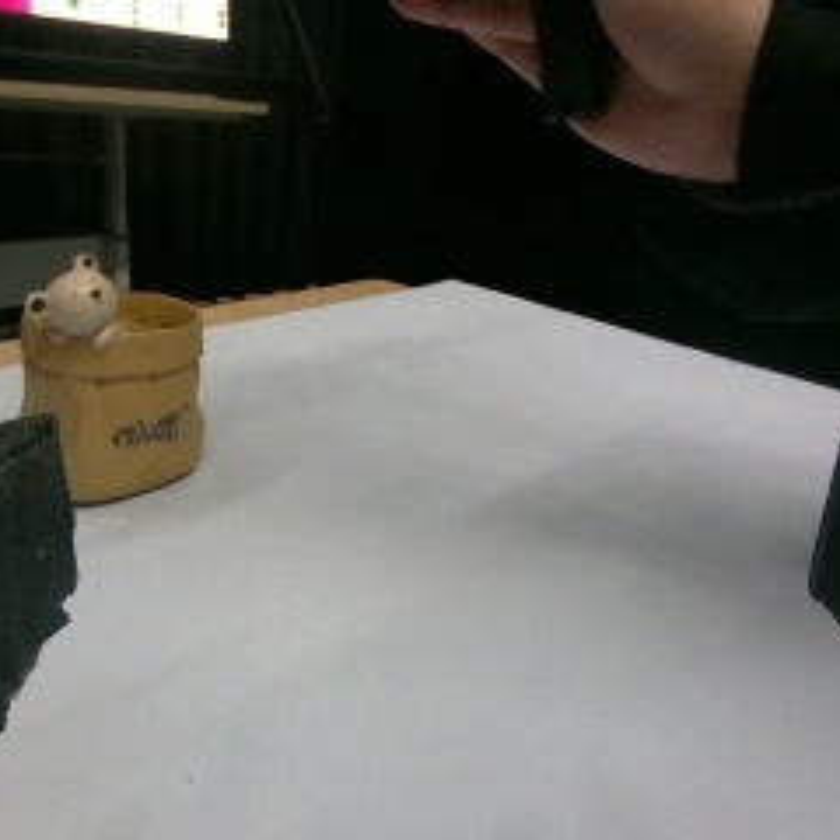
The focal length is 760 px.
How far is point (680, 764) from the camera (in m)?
0.236
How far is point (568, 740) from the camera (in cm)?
24.0
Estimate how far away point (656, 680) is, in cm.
26.9
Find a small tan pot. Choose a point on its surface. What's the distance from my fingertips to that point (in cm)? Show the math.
Where the fingertips would meet: pixel (436, 471), depth ≈ 11.4 cm
Small tan pot: pixel (117, 393), depth ≈ 32.0 cm
Forward = object depth − fingertip depth = 32.0 − 11.4 = 20.6 cm
Right of the fingertips ≈ -11.7 cm
Down from the fingertips ≈ -1.9 cm
Straight-line distance = √(forward² + right² + down²) = √(20.6² + (-11.7)² + (-1.9)²) = 23.8 cm
